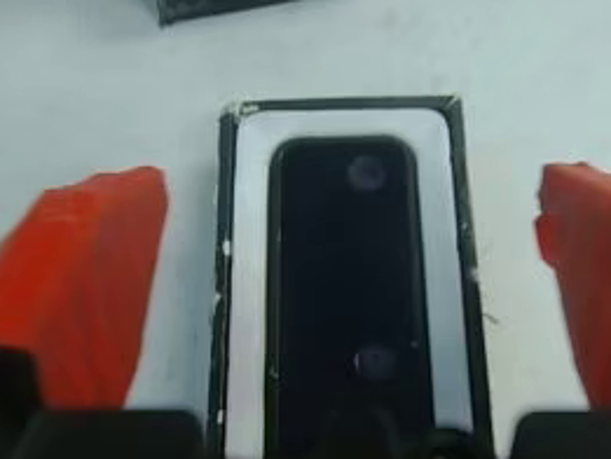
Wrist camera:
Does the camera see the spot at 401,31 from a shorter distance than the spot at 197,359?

no

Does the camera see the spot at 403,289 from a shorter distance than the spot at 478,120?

yes

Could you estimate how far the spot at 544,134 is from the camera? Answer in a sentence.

The z-distance from the camera to the spot at 544,134 is 16.1 centimetres.

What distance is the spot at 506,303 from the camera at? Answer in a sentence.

The image puts the spot at 506,303 at a depth of 14.7 centimetres.

